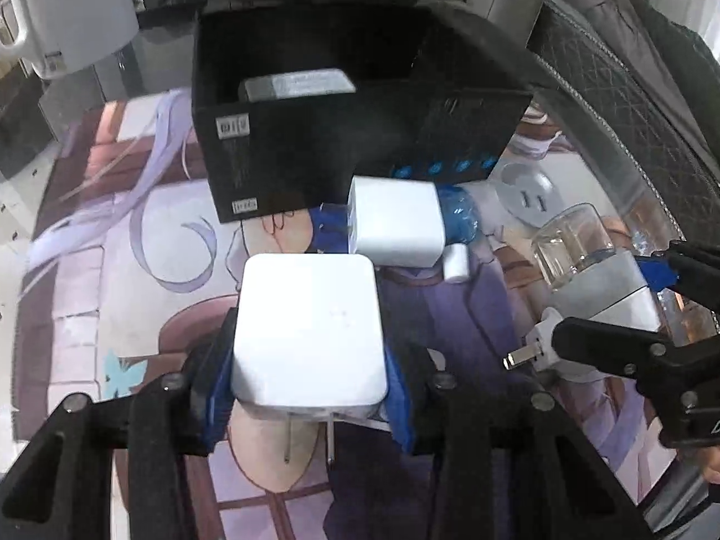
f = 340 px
If a camera's view just spans the black box @ (x=433, y=110), would the white adapter block @ (x=307, y=330) at that same distance fit inside it too?
Yes

From a fixed spot the same distance from both, which of the black box @ (x=433, y=110) or the white adapter block @ (x=307, y=330) would need less zoom to fill the frame?
The black box

